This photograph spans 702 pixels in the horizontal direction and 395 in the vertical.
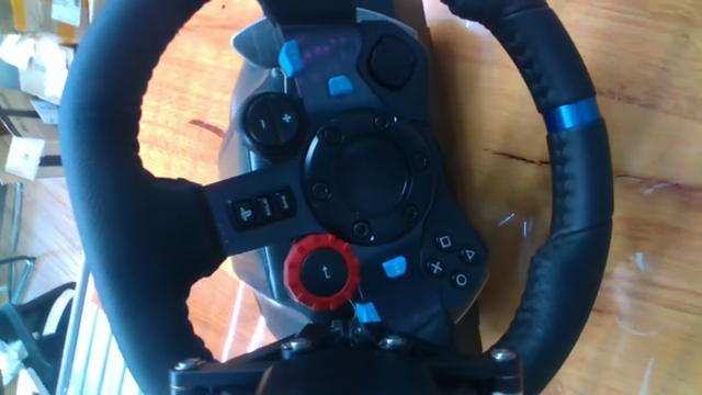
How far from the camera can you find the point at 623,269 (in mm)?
328

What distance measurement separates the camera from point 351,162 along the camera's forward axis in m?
0.252

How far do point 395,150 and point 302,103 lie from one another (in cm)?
5.3

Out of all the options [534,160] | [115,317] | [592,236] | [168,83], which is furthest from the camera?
[168,83]

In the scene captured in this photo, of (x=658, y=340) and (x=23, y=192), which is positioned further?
(x=23, y=192)

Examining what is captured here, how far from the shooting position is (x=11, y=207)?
100.89 inches

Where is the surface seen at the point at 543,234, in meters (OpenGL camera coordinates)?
(0.136, -0.030, -0.356)

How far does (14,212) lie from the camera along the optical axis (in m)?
2.545

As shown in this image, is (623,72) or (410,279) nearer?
(410,279)

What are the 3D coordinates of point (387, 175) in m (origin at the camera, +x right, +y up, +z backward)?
(0.017, 0.009, -0.257)

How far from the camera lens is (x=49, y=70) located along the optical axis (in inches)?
59.62

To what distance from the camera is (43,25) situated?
133.4 cm

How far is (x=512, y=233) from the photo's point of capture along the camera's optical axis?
1.205ft

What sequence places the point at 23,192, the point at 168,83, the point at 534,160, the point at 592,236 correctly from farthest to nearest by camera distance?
the point at 23,192
the point at 168,83
the point at 534,160
the point at 592,236

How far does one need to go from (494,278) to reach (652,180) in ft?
0.413

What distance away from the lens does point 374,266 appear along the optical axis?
26.3 centimetres

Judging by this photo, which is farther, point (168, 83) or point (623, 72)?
point (168, 83)

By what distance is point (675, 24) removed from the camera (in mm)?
305

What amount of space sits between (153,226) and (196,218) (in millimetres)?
21

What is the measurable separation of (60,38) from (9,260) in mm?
1585

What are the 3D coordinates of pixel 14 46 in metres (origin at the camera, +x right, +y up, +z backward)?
(-1.014, 0.437, -1.480)

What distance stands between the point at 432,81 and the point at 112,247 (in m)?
0.269

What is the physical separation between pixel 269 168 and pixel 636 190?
0.779ft
